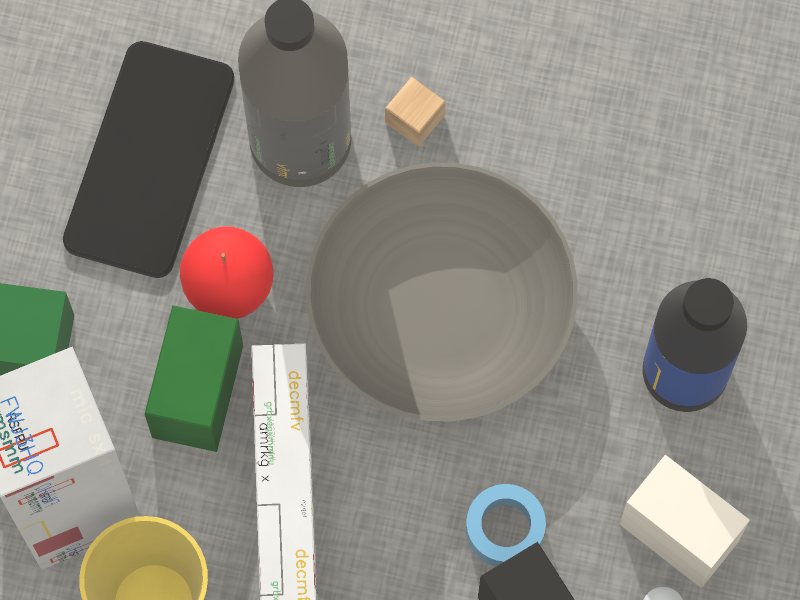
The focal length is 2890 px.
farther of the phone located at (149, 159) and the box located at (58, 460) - the phone
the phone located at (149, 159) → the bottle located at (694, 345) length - 1.3 ft
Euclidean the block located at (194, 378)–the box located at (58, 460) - 0.6 ft
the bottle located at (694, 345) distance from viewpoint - 5.8 ft
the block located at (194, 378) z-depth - 6.0 ft
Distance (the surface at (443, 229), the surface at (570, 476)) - 0.6 ft
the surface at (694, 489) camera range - 6.0 ft
